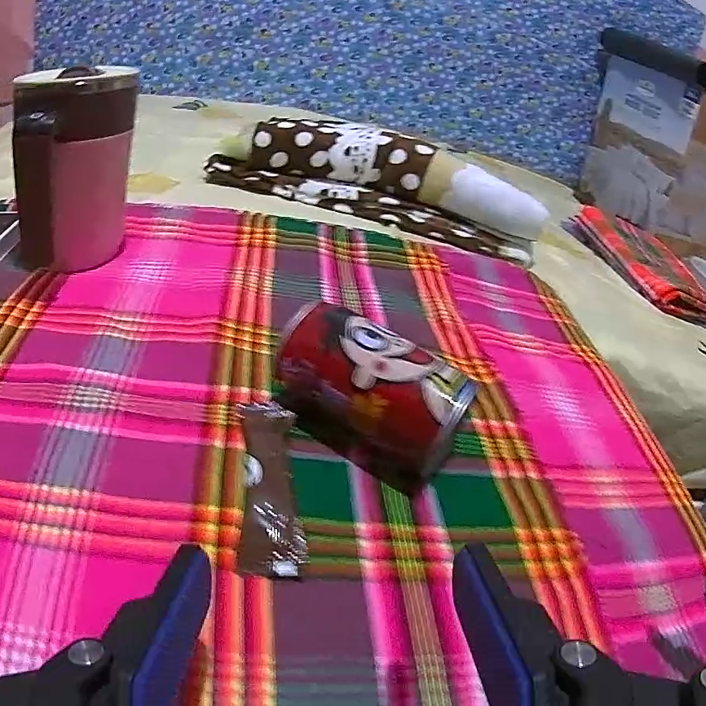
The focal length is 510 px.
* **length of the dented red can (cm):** 8
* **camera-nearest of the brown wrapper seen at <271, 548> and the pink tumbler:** brown wrapper
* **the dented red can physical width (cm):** 6
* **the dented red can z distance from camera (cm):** 20
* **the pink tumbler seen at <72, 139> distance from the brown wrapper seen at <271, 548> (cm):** 25
